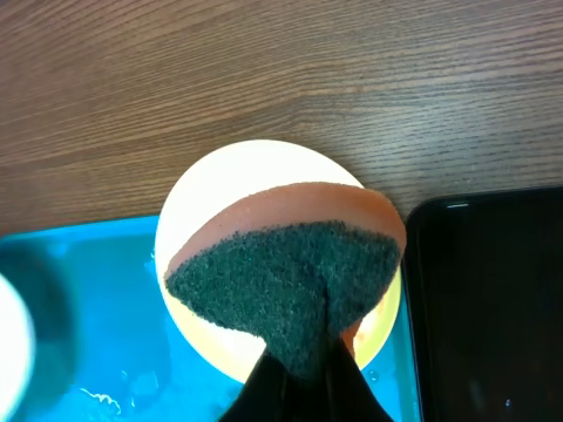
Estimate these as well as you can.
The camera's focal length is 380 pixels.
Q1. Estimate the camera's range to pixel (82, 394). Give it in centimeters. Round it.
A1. Looks like 38cm.

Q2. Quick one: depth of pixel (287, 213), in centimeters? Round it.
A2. Maybe 8cm.

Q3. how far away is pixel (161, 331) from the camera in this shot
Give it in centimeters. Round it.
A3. Looks like 34cm.

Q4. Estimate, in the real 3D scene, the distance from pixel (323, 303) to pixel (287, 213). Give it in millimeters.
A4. The distance is about 19mm.

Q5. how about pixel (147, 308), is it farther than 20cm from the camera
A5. yep

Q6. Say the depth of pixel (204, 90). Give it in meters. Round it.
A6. Approximately 0.32m.

